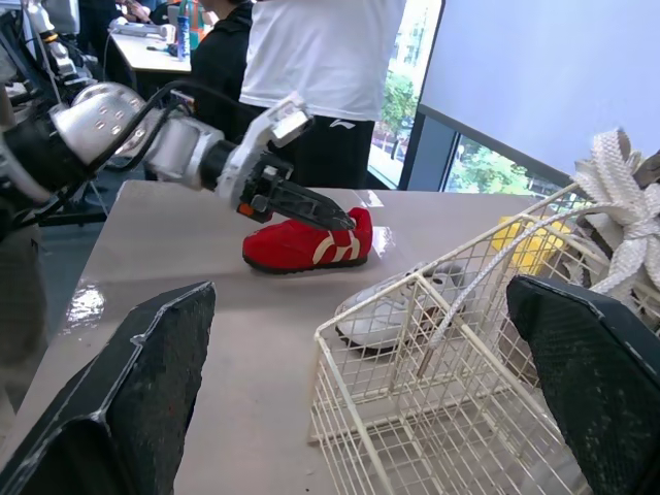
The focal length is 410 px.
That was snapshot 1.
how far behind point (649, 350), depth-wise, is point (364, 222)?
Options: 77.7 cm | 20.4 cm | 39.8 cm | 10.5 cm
39.8 cm
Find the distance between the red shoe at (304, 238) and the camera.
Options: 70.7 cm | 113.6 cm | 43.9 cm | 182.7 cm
43.9 cm
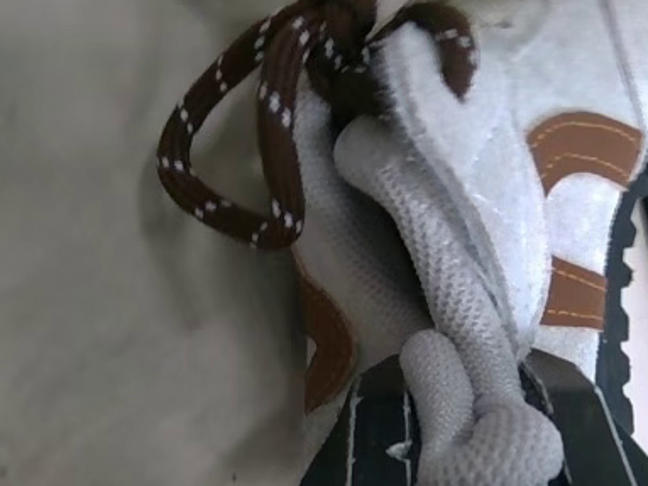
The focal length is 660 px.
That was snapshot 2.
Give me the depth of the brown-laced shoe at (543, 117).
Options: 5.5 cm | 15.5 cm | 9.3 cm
9.3 cm
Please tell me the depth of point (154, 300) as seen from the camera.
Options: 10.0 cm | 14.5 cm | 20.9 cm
10.0 cm
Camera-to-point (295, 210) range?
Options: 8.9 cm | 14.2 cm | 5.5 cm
8.9 cm
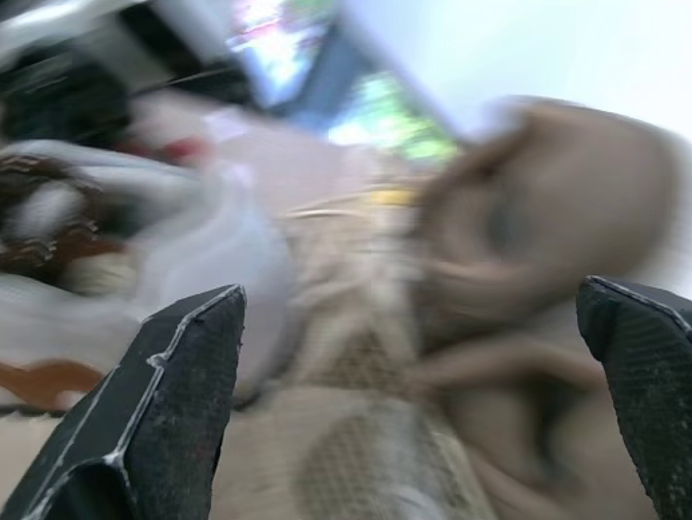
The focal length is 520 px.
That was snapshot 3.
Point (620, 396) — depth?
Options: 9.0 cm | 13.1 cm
9.0 cm
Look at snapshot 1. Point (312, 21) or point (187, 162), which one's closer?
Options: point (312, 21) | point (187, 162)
point (187, 162)
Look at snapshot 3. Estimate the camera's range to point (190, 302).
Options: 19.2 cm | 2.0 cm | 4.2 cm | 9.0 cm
9.0 cm
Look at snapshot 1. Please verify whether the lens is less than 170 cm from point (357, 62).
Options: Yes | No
Yes
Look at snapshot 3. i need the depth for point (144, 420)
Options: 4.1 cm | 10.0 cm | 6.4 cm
6.4 cm
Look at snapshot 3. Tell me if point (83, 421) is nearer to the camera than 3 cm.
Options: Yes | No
No
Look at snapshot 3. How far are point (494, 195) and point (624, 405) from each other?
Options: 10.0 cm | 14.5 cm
14.5 cm
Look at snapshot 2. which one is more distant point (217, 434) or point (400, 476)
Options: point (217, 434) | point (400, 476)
point (217, 434)
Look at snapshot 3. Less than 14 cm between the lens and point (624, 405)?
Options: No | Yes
Yes
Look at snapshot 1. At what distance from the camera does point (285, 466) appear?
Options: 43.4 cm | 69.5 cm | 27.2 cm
27.2 cm
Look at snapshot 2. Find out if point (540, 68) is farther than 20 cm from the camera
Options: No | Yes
No
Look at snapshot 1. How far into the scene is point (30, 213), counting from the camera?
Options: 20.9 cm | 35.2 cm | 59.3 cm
35.2 cm
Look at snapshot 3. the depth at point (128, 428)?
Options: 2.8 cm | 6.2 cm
6.2 cm
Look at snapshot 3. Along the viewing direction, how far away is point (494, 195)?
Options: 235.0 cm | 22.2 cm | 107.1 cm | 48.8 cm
22.2 cm
